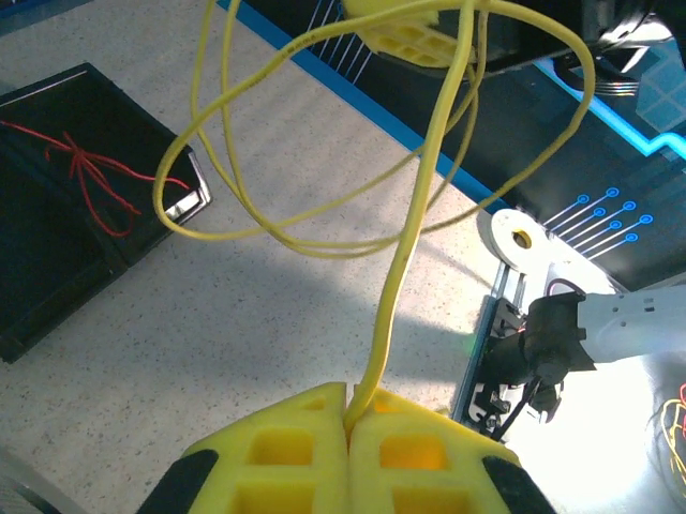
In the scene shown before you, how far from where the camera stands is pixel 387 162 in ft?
2.19

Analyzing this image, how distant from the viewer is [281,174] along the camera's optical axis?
56.9 cm

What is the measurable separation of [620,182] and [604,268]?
0.628ft

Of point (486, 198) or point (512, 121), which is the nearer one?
point (512, 121)

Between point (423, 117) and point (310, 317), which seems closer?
point (310, 317)

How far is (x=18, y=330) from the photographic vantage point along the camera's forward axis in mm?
334

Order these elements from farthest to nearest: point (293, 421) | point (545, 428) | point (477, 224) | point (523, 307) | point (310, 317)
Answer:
point (477, 224) > point (523, 307) > point (545, 428) > point (310, 317) > point (293, 421)

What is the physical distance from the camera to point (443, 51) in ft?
0.60

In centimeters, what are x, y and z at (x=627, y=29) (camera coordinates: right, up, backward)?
(14.1, 11.2, -20.4)

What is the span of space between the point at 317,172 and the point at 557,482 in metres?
0.52

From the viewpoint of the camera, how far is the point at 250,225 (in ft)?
1.68

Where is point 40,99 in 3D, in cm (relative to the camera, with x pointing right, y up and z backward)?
(-29.2, 15.2, -39.8)

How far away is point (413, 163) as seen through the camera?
695mm

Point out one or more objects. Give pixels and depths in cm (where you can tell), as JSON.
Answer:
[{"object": "black tray", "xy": [64, 289], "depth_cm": 35.8}, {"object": "thin red cable", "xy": [94, 177]}]

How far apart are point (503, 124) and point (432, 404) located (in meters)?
0.45

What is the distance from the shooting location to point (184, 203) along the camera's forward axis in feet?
1.45

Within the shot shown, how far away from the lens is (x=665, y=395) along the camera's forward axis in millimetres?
695

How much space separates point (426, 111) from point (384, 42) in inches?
22.07
